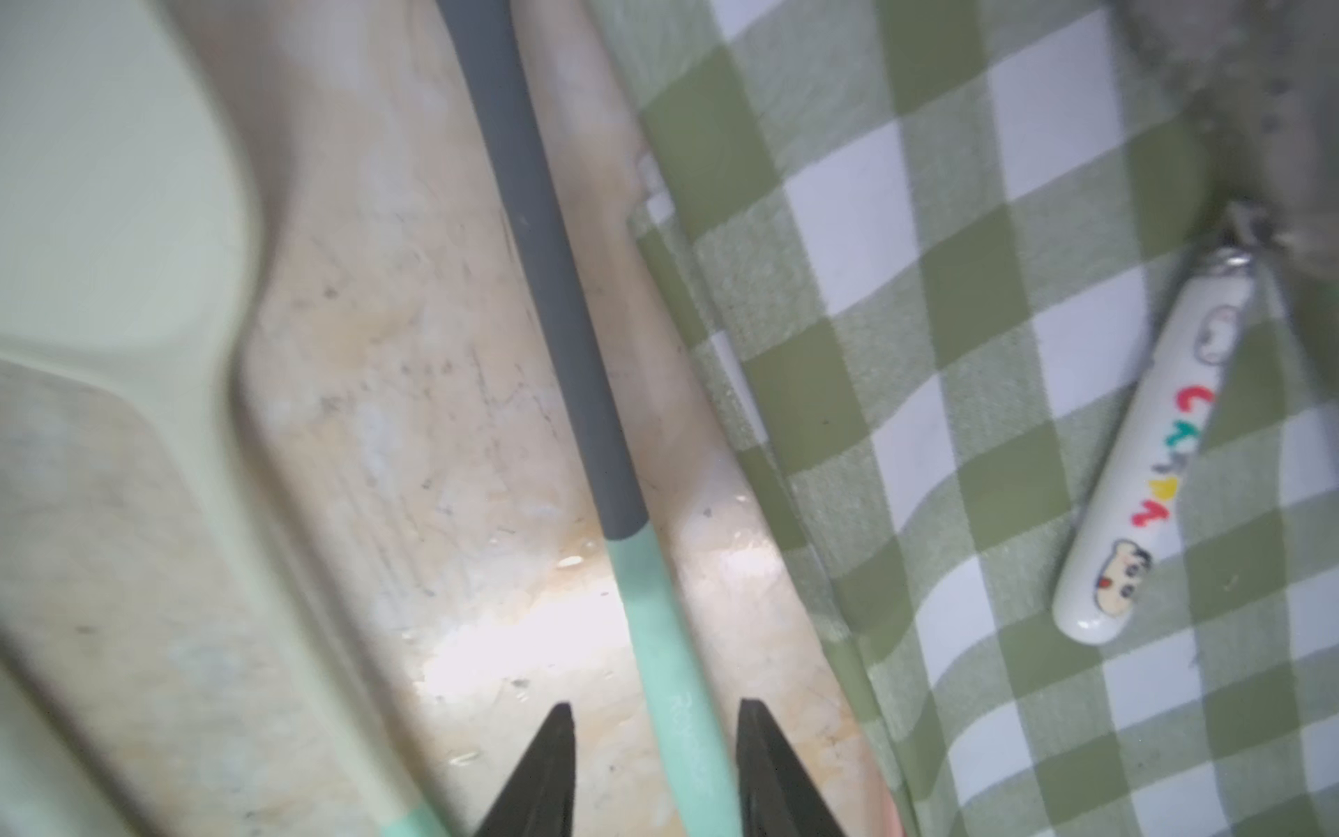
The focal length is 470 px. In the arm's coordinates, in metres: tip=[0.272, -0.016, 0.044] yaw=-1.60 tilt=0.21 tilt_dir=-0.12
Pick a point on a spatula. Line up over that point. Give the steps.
Spatula: pixel (127, 199)
Spot straight below the gripper: (662, 630)
Gap right in the image ≈ -0.112 m
Gap up in the image ≈ 0.095 m
Image right, in the arm's axes = (cos(yaw), sin(yaw)) = (cos(-1.60), sin(-1.60)) = (-0.029, -1.000)
Image up, in the arm's axes = (-sin(yaw), cos(yaw)) = (1.000, -0.029)
Move = gap right × image right + gap up × image up = -0.112 × (-0.029, -1.000) + 0.095 × (1.000, -0.029) = (0.098, 0.109) m
New position = tip + move = (0.272, -0.016) + (0.098, 0.109) = (0.370, 0.093) m
Length of the move = √(0.098² + 0.109²) = 0.147 m
Already lined up (within 0.02 m)? 0.147 ≥ 0.02, so no
